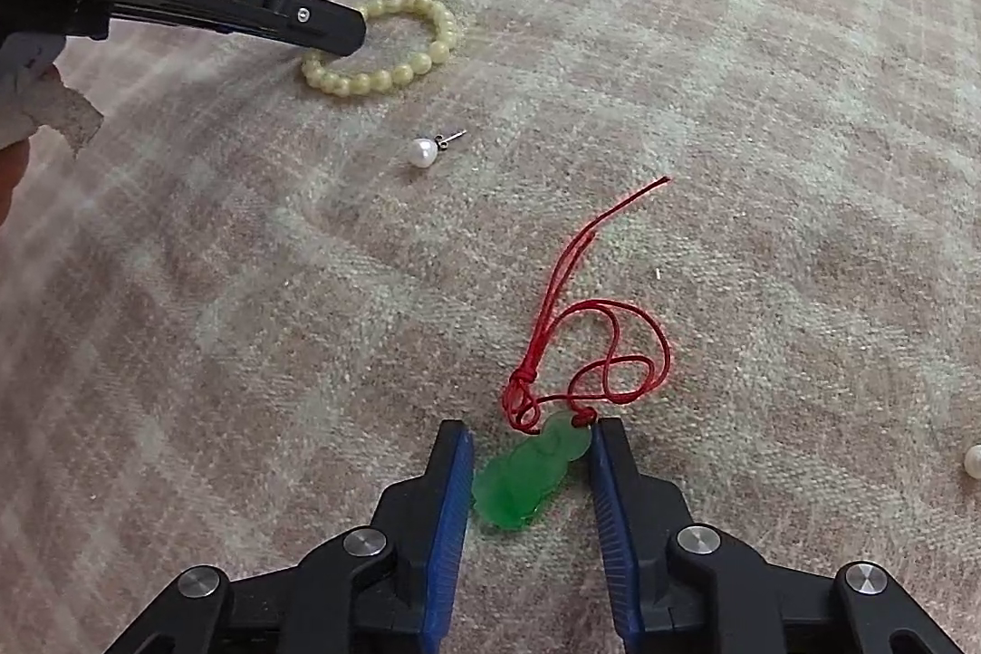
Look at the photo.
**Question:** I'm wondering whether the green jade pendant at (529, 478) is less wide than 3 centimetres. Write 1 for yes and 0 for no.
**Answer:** 1

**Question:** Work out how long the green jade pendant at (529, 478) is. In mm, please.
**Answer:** Around 30 millimetres long.

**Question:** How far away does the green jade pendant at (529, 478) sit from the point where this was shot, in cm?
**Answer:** I'd say 11.6 centimetres.

